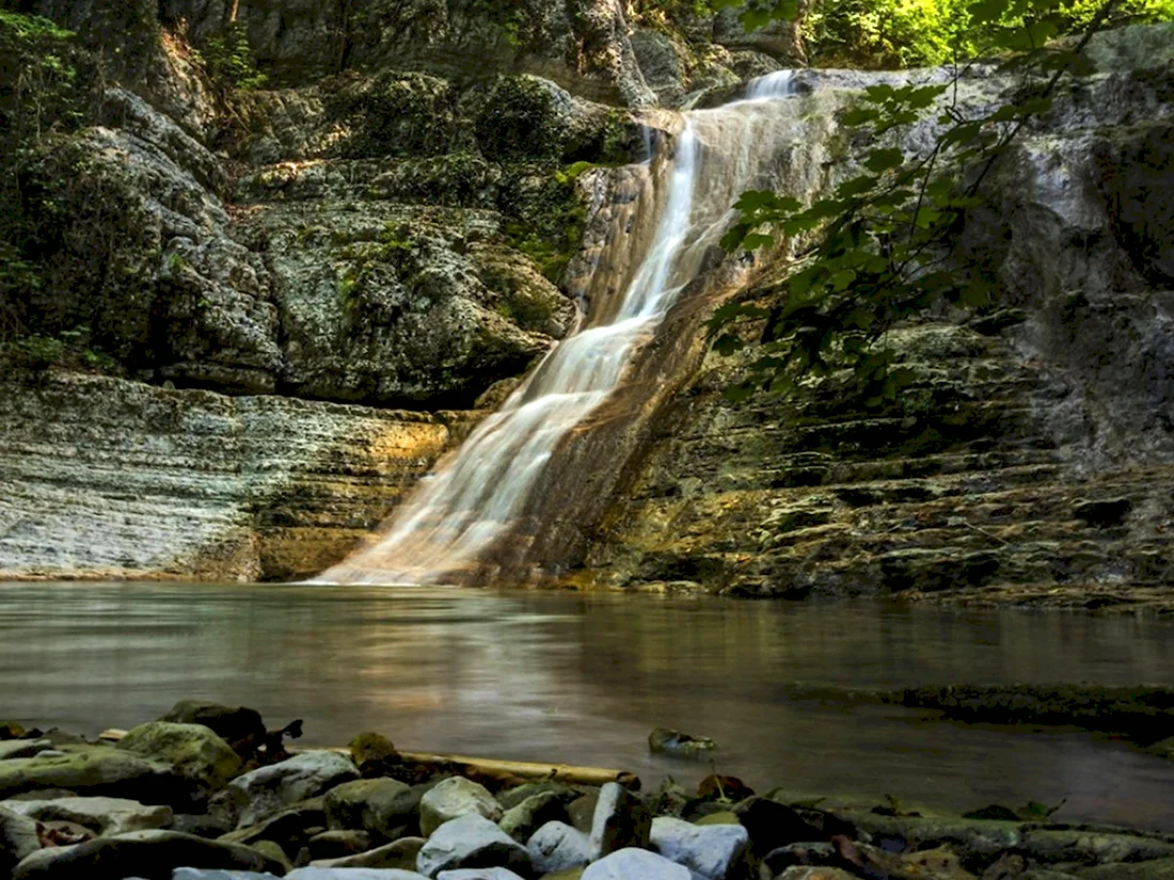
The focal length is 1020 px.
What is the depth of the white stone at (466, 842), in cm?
140.0
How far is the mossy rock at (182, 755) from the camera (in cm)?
195.0
